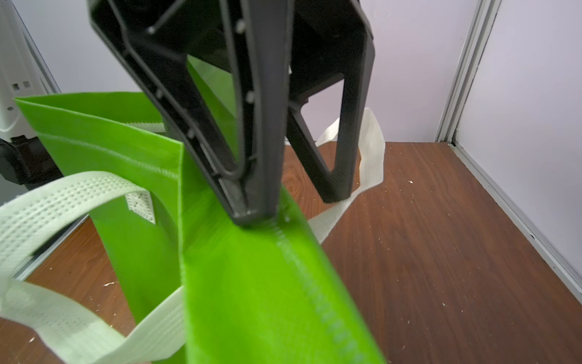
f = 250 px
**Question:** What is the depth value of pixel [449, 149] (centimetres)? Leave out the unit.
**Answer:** 59.6

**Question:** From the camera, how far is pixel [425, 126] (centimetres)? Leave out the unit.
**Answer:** 63.6

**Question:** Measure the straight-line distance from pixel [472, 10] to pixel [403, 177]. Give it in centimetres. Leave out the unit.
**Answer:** 35.8

